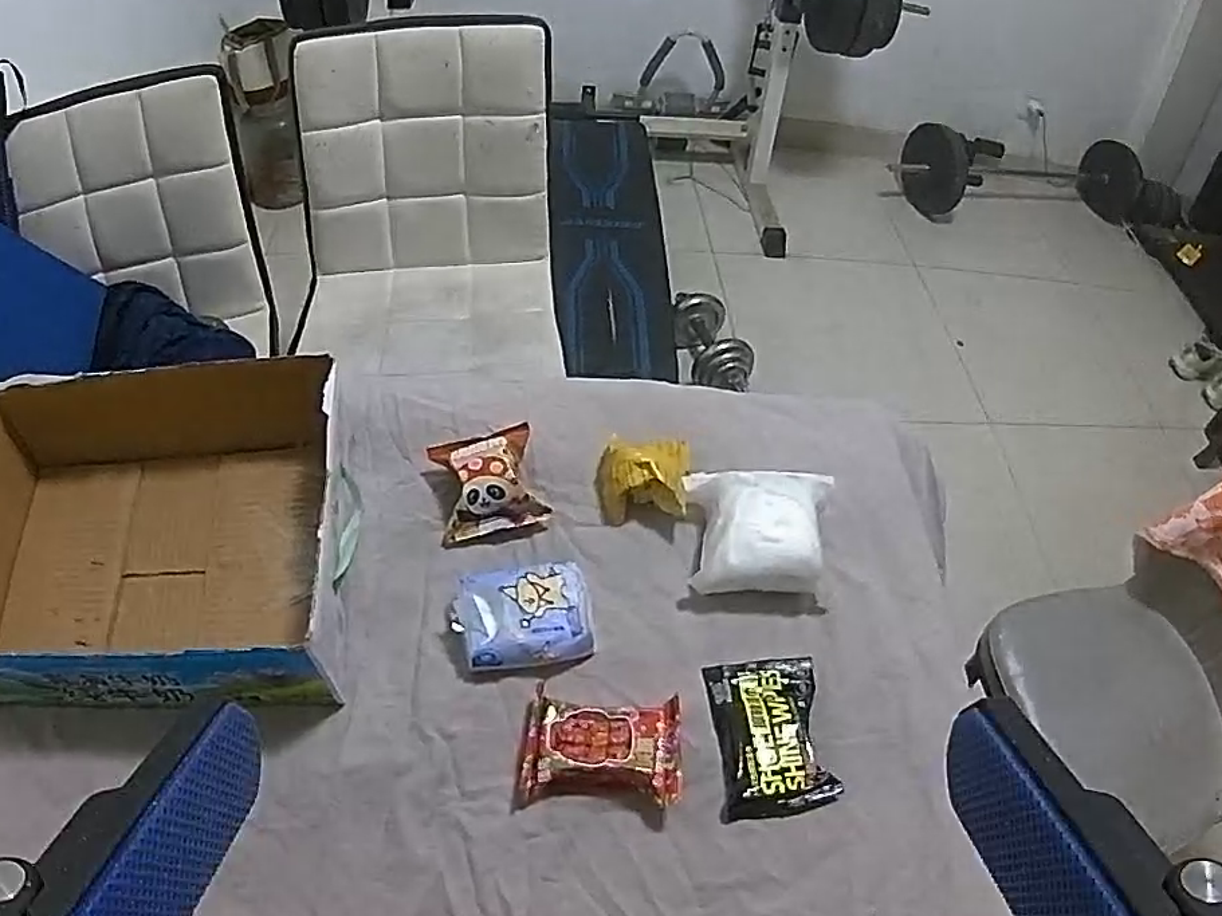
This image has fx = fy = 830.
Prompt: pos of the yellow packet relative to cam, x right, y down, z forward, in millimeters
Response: (29, 8, 665)

